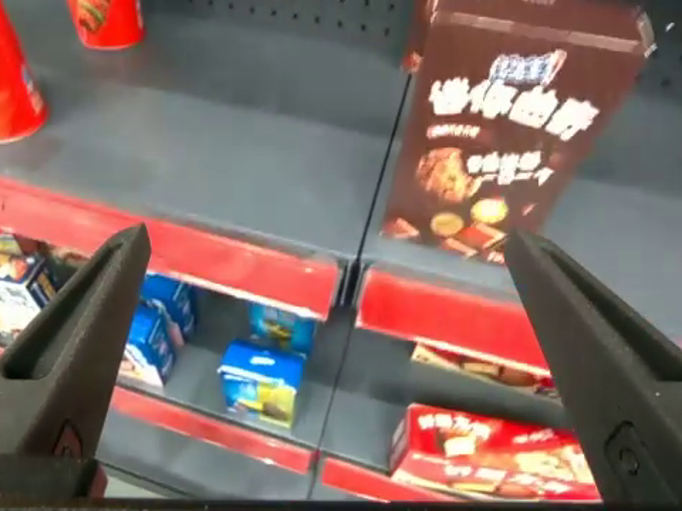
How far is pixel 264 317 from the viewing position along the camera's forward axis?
0.644 metres

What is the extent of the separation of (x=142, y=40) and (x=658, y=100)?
511mm

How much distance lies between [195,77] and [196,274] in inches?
8.39

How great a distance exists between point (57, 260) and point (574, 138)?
0.764 metres

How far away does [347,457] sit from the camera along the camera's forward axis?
0.621 m

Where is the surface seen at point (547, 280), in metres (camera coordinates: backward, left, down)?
(-0.110, -0.046, 0.006)

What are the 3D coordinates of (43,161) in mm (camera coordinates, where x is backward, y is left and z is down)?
(-338, 231, -73)

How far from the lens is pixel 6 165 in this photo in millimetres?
331

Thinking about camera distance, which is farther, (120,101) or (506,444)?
(506,444)

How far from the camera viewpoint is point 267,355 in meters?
0.561

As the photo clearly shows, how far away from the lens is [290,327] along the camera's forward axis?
64.7 centimetres

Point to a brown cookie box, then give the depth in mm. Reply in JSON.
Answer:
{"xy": [506, 135], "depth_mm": 240}

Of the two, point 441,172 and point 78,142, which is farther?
point 78,142

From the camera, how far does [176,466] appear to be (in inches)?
34.24

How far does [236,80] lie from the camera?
43.0 centimetres

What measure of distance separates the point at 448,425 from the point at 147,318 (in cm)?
38.9

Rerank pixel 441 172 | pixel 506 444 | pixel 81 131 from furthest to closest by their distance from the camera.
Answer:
1. pixel 506 444
2. pixel 81 131
3. pixel 441 172

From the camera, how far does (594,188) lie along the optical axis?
1.227ft
